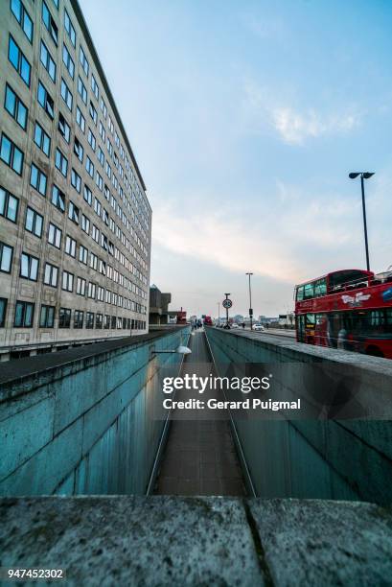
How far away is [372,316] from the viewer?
38.5ft

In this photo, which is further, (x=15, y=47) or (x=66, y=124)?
(x=66, y=124)

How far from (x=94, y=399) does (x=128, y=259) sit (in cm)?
4472

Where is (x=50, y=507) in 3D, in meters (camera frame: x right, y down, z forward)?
(-0.77, 1.13, 1.34)

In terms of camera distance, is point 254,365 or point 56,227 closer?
point 254,365

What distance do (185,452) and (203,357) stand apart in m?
20.5

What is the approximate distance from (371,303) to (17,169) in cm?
2232

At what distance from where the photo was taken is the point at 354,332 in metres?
12.8

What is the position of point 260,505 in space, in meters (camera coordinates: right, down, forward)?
(0.36, 1.18, 1.41)

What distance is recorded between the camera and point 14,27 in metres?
15.7

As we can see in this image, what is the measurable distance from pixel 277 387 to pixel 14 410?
436 cm

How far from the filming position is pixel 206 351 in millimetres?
37250

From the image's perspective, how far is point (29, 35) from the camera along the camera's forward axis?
1730 centimetres

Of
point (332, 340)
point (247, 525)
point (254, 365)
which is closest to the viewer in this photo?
point (247, 525)

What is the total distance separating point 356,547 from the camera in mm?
1126

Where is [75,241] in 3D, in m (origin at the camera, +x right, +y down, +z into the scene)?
(-12.12, -5.24, 25.41)

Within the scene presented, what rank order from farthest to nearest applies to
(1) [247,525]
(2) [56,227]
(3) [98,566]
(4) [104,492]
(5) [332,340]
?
(2) [56,227] → (5) [332,340] → (4) [104,492] → (1) [247,525] → (3) [98,566]

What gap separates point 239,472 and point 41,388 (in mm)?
9083

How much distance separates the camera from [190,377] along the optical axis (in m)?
15.8

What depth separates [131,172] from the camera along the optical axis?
158 ft

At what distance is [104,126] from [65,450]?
39689 mm

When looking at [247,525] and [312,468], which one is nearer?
[247,525]

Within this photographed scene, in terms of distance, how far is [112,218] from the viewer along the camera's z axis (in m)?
37.4
